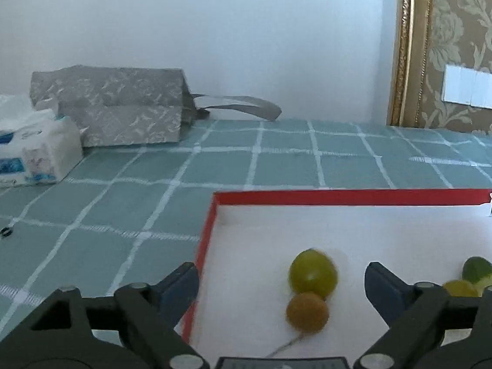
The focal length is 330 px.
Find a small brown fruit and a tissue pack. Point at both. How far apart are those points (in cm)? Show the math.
Small brown fruit: at (307, 312), depth: about 19.0 cm
Tissue pack: at (32, 146), depth: about 33.1 cm
Difference across the image: about 36.9 cm
Depth difference = 33.1 - 19.0 = 14.1 cm
Total distance = sqrt(difference across the image^2 + depth difference^2) = sqrt(36.9^2 + 14.1^2) = 39.5 cm
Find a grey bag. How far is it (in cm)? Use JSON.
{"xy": [121, 105], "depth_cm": 45.9}
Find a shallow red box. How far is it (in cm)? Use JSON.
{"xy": [329, 197], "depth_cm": 31.0}
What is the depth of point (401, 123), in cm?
69.2
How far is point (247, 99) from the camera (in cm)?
58.2
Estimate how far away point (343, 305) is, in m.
0.220
